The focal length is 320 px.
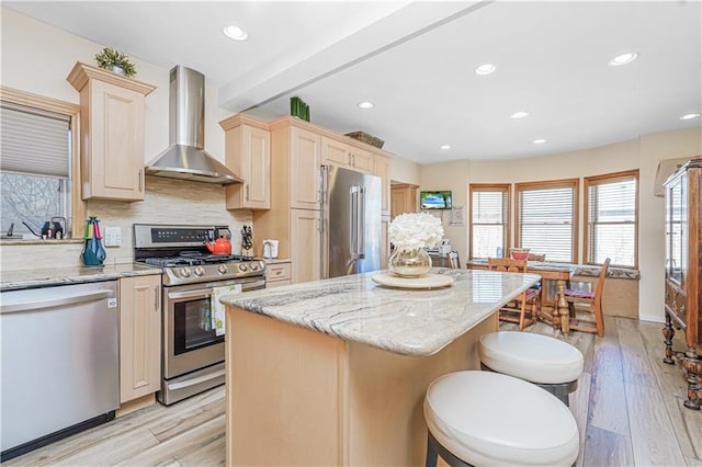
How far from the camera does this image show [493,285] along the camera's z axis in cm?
164

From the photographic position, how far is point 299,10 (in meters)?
2.05

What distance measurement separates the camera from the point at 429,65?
2584 mm

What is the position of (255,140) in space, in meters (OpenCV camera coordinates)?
(-0.94, -0.90, 3.13)

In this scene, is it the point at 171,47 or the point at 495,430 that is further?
the point at 171,47

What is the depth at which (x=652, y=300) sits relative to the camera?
420 centimetres

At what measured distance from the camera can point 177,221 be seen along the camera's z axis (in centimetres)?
284

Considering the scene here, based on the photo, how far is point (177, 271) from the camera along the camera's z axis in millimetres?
2174

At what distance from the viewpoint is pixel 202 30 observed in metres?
2.25

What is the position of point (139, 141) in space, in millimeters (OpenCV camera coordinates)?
(-1547, -671, 2350)

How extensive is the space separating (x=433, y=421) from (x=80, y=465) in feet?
6.00

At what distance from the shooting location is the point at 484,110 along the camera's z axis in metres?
3.53

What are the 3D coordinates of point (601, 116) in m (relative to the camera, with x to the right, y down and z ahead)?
(2.87, -1.34, 3.68)

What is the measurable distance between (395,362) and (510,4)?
83.6 inches

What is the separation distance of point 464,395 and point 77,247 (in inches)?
105

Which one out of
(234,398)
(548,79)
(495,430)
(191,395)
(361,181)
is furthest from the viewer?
(361,181)

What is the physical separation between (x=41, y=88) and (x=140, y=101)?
1.96 feet

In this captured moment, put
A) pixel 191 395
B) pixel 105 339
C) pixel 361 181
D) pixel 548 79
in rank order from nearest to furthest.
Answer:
pixel 105 339 < pixel 191 395 < pixel 548 79 < pixel 361 181

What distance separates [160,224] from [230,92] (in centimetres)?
137

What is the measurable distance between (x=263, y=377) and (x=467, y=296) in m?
0.85

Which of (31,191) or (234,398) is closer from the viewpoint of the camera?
(234,398)

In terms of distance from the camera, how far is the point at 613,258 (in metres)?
4.81

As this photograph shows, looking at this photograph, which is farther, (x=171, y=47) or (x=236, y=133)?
(x=236, y=133)
